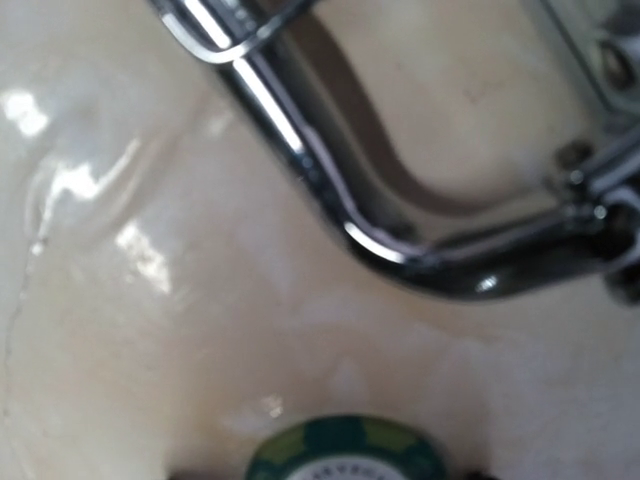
the spot at pixel 172,280 camera range	8.0 cm
the spot at pixel 172,280 ↔ the spot at pixel 357,14 distance	4.9 cm
depth of the spot at pixel 330,289	8.0 cm
straight-line distance the spot at pixel 145,130 to the spot at pixel 263,271	2.8 cm
viewer distance to the spot at pixel 263,271	7.9 cm
nearer of the spot at pixel 481,436 and the spot at pixel 357,14	The spot at pixel 357,14
